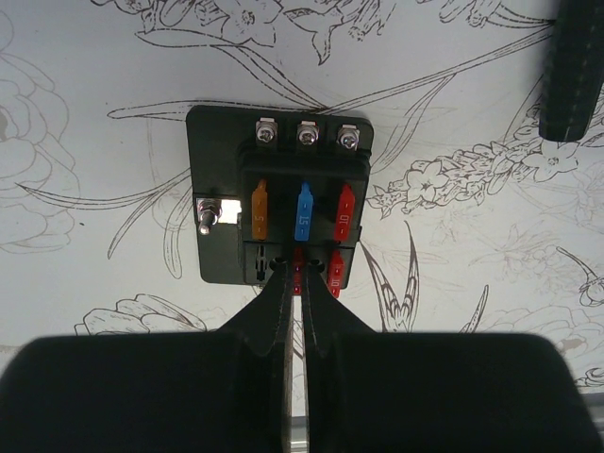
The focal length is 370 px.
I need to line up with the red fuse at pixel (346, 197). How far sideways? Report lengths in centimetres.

2 centimetres to the right to line up with the red fuse at pixel (346, 197).

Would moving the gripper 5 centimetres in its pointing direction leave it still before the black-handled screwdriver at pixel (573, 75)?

no

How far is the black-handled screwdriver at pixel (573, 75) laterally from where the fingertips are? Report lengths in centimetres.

Estimate: 9 centimetres to the right.

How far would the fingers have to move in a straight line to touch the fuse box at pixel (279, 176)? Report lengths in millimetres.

I'd put it at 40 millimetres.

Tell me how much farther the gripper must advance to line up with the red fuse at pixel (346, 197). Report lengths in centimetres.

Still 1 centimetre.

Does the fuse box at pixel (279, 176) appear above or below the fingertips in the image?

The fuse box at pixel (279, 176) appears above the fingertips in the image.

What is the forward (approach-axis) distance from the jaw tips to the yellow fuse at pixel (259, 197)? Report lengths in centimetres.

1 centimetre.

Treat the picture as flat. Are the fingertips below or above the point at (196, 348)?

The fingertips appear above the point at (196, 348) in the picture.

